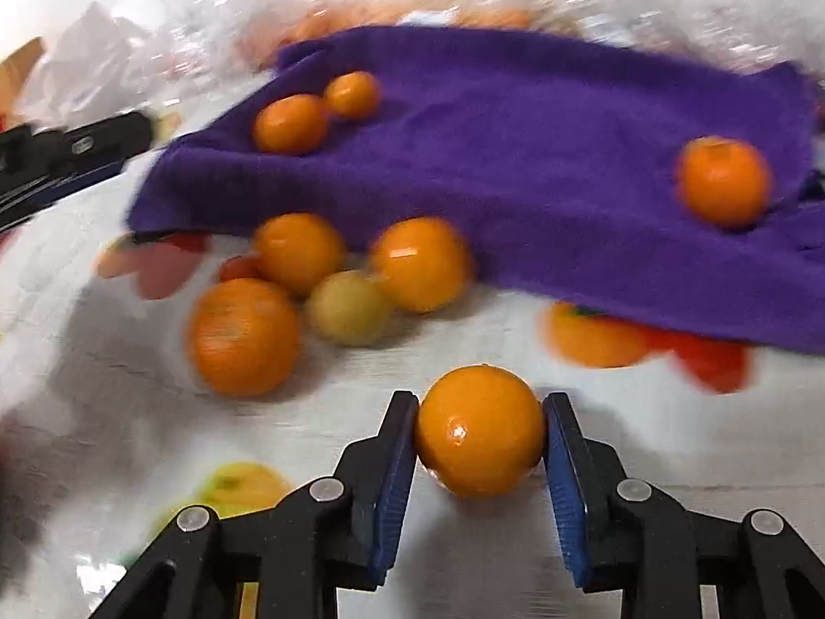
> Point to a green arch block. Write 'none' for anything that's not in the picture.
none
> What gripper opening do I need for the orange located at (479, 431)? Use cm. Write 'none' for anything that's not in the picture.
Roughly 3.3 centimeters.
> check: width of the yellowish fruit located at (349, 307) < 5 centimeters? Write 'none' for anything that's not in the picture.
Yes.
